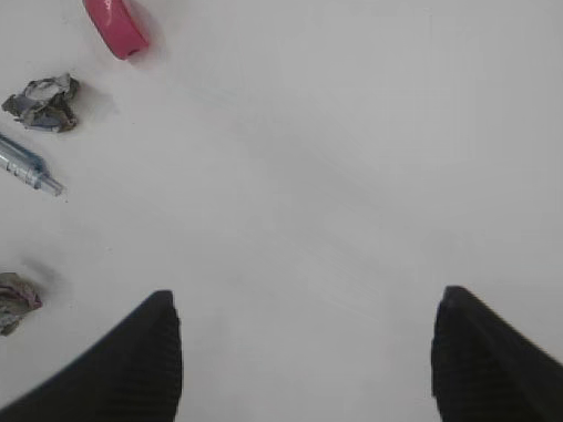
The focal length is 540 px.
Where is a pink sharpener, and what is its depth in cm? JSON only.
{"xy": [115, 18], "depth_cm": 28.5}
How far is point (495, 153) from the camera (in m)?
0.328
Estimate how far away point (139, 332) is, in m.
0.094
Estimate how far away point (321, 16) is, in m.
0.322
